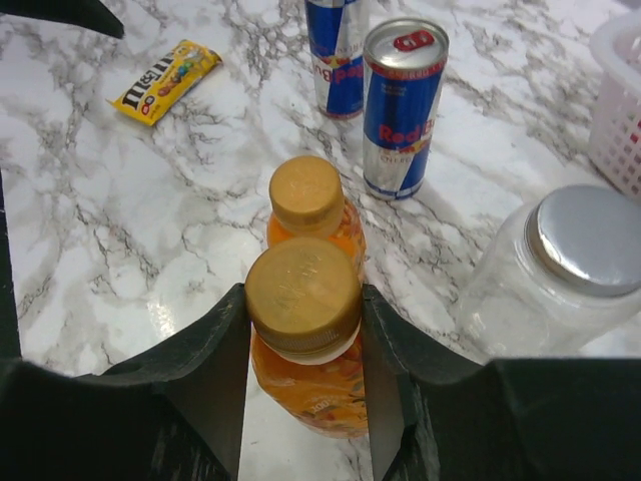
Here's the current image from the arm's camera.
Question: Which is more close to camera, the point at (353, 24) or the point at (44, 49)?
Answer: The point at (353, 24).

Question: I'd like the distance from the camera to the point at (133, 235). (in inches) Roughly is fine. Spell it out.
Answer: Fourteen inches.

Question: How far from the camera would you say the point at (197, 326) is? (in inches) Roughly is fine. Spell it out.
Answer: Four inches.

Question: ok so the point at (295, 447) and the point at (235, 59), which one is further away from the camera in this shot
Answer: The point at (235, 59).

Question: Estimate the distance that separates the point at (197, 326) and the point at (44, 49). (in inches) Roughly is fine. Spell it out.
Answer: Twenty-four inches.

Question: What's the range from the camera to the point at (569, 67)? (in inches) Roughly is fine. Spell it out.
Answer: Sixteen inches.

